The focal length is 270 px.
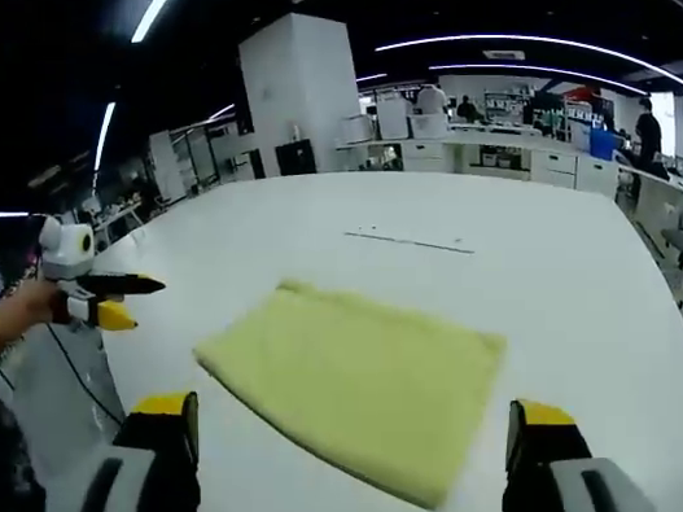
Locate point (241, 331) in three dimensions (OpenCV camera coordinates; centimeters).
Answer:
(-15.1, 11.2, 38.3)

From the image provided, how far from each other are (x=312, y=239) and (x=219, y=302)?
267 millimetres

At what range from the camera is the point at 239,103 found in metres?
2.952

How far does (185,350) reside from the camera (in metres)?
0.359

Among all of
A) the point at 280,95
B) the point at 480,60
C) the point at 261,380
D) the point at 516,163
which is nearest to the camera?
the point at 261,380

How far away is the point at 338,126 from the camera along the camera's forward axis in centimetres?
289.5

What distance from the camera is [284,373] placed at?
11.84 inches

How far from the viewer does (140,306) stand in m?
0.509

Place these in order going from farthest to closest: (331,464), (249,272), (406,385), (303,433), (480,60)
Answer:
(480,60) > (249,272) > (406,385) > (303,433) > (331,464)

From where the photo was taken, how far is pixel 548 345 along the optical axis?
249 mm

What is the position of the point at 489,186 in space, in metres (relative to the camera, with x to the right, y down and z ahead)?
(0.494, -0.243, 0.808)

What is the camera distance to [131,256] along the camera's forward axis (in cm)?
88.8

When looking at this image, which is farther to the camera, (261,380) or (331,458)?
(261,380)

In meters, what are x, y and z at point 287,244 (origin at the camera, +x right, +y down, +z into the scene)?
(-0.128, -0.028, 0.639)

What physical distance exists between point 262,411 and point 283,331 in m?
0.131

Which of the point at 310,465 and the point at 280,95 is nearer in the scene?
the point at 310,465

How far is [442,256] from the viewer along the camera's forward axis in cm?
47.2

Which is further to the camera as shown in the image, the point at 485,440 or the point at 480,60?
the point at 480,60

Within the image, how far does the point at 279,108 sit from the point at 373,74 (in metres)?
4.358

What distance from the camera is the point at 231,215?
1.008 meters

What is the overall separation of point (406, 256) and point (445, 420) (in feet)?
1.067

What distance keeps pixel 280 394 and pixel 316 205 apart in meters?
0.688

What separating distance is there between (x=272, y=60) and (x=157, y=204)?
3872 millimetres
